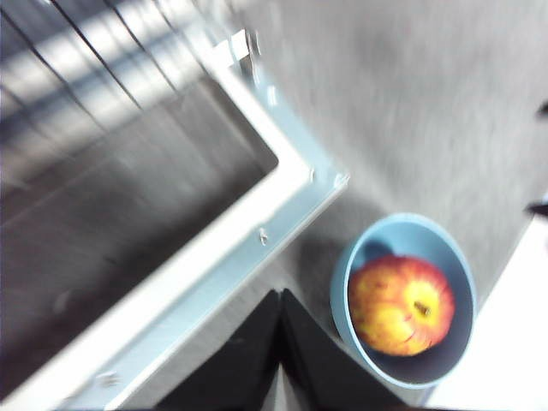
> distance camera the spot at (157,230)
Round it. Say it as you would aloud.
Twenty-eight centimetres.
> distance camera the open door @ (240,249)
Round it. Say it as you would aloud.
Twenty-five centimetres.
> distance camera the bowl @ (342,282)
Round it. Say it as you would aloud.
Twenty-seven centimetres.
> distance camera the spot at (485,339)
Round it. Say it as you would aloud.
Thirty-eight centimetres.
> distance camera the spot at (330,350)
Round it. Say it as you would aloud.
Eight centimetres.
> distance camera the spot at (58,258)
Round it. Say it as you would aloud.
Twenty-five centimetres.
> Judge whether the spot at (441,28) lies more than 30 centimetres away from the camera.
Yes.
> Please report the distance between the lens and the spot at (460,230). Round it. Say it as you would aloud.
Forty centimetres.
